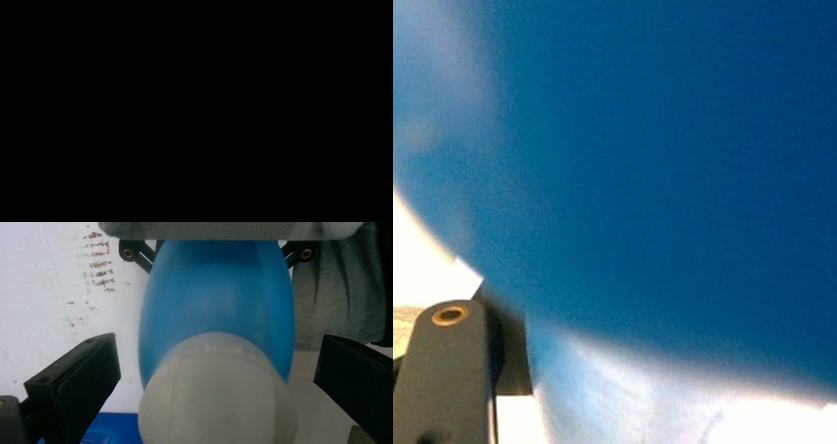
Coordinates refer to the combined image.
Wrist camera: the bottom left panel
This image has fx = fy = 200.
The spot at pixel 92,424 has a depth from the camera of 297 millimeters.
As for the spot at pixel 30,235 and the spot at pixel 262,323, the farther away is the spot at pixel 30,235.
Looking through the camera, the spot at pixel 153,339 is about 78 millimeters away.
